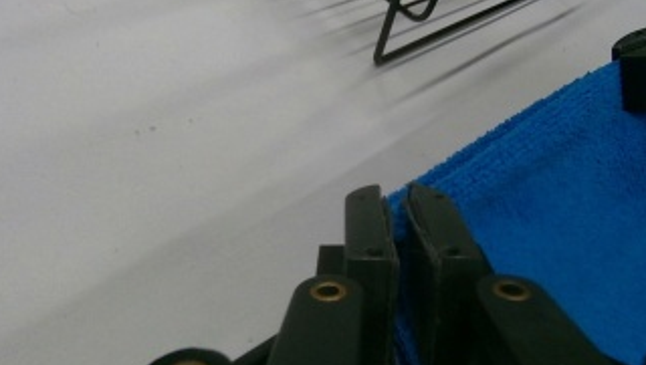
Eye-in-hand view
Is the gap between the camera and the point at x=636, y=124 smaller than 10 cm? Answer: Nope
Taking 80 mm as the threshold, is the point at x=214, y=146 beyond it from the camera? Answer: Yep
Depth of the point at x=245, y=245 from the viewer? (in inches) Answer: 6.1 in
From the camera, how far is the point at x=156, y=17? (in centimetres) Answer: 21.9 cm
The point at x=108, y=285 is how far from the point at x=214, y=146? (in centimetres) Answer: 6.6 cm
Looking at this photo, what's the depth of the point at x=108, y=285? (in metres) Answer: 0.140 m
